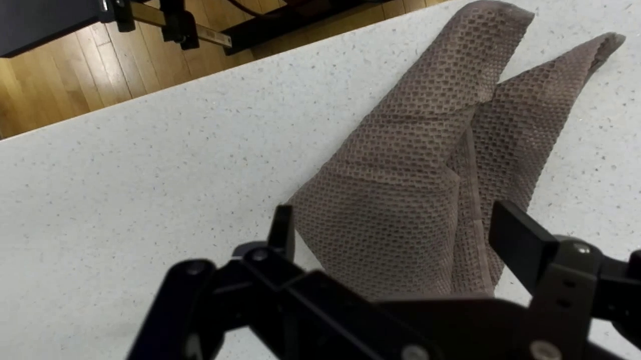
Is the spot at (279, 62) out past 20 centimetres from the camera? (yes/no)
Yes.
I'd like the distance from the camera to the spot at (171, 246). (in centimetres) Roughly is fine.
35 centimetres.
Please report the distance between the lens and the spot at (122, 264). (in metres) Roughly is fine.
0.36 metres.
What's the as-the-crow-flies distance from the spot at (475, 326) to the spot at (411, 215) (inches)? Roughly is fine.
7 inches.
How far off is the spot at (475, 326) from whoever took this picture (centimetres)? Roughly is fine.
8 centimetres.
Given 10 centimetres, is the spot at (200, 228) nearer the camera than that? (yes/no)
No.
